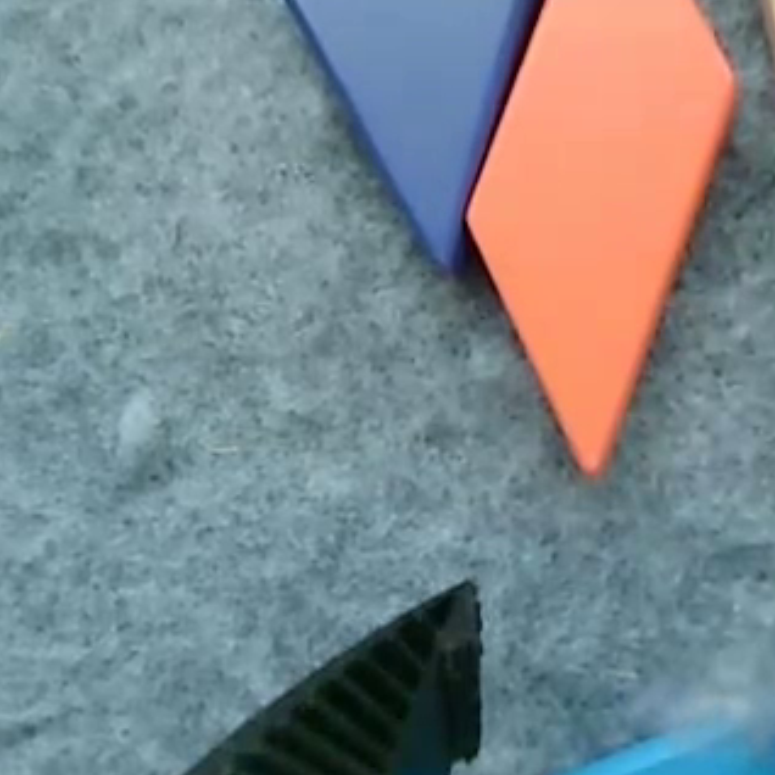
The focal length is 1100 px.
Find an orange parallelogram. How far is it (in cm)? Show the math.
Position in the image: (593, 186)
Opposite edges: (498, 131), (699, 205)
Size in pixels = sqrt((699 - 498)^2 + (205 - 131)^2) = 214 px
Actual size: about 2.5 cm
Distance from the camera = focal length * actual size / size in pixels = 1100 * 2.5 / 214 = 12.9 cm
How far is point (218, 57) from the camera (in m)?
0.144
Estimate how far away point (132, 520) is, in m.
0.141
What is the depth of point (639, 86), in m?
0.124
